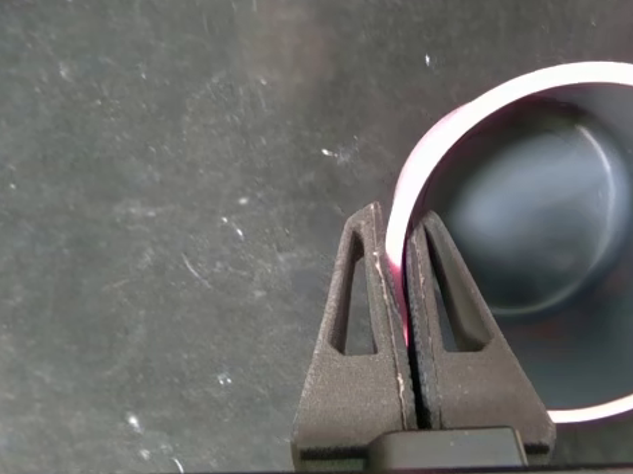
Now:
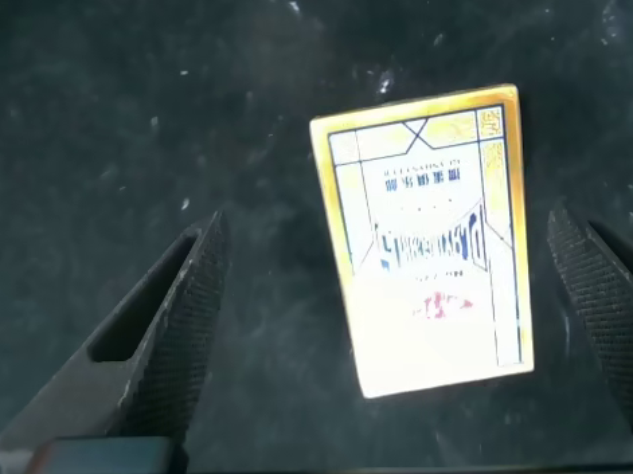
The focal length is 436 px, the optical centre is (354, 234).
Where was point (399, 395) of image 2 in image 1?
out of view
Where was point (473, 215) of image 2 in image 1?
out of view
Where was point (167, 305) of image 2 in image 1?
on the gripper
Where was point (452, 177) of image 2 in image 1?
out of view
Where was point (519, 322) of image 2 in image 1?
out of view
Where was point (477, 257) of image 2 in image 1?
out of view
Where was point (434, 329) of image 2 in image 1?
out of view
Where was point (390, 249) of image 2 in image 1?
out of view
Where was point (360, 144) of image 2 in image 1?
out of view
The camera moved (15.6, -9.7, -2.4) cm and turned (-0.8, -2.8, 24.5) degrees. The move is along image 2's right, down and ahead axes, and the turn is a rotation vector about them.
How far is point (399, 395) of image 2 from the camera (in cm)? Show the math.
Same point in image 1: out of view, so can't triangulate
Estimated depth ≈ 17.1 cm
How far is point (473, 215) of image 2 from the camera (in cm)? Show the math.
Same point in image 1: out of view, so can't triangulate
Estimated depth ≈ 13.7 cm
